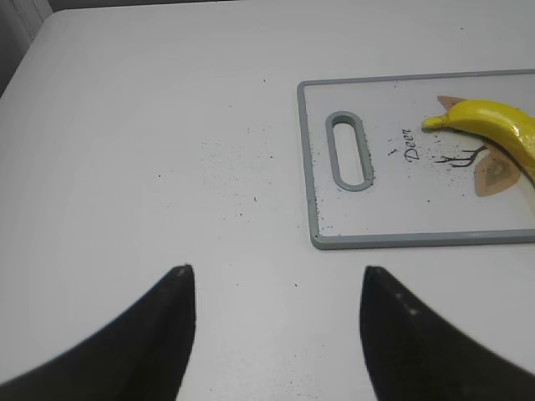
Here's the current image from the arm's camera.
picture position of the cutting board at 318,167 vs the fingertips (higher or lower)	higher
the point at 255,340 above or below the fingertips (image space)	below
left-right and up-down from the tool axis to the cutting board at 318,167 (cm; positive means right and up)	(5, -6)
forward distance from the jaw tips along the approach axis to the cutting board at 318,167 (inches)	12
